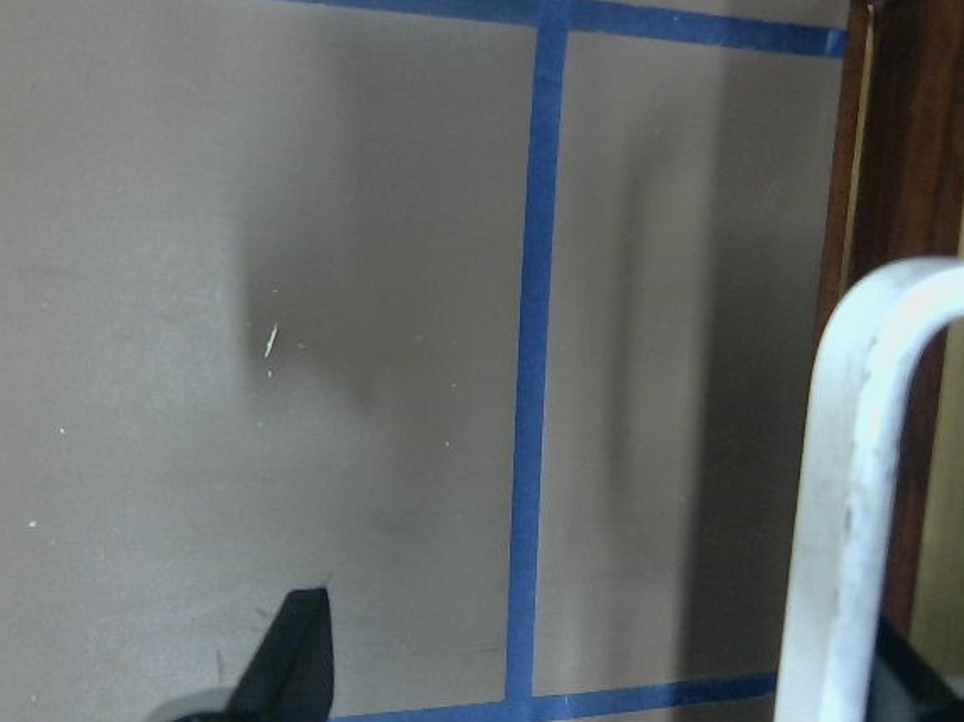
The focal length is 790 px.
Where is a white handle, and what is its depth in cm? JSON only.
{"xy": [853, 471], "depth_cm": 12.9}
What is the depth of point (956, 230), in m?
0.210
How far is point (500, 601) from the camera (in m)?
0.292
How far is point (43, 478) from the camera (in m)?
0.246
